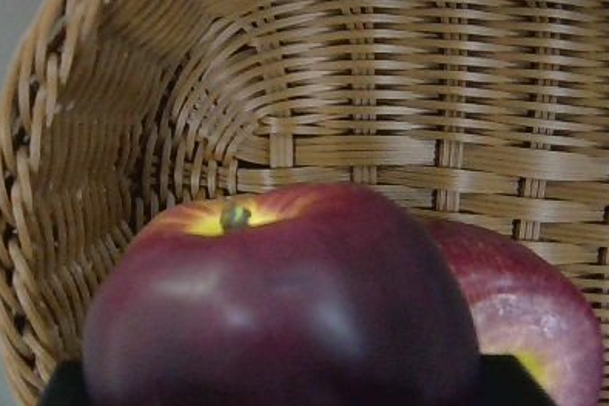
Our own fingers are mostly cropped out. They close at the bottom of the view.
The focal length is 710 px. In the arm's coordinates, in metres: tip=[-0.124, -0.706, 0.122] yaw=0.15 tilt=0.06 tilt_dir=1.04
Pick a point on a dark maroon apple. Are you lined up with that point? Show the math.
Dark maroon apple: at (281, 357)
Where the gripper would land: (284, 386)
Gap right in the image ≈ -0.003 m
Gap up in the image ≈ 0.018 m
Image right, in the arm's axes = (cos(yaw), sin(yaw)) = (cos(0.15), sin(0.15)) = (0.989, 0.149)
Image up, in the arm's axes = (-sin(yaw), cos(yaw)) = (-0.149, 0.989)
Move = gap right × image right + gap up × image up = -0.003 × (0.989, 0.149) + 0.018 × (-0.149, 0.989) = (-0.006, 0.017) m
Goal = tip + move = (-0.124, -0.706) + (-0.006, 0.017) = (-0.130, -0.689) m
Distance to move = √((-0.006)² + 0.017²) = 0.018 m
Lined up (within 0.02 m)? 0.018 < 0.02, so yes
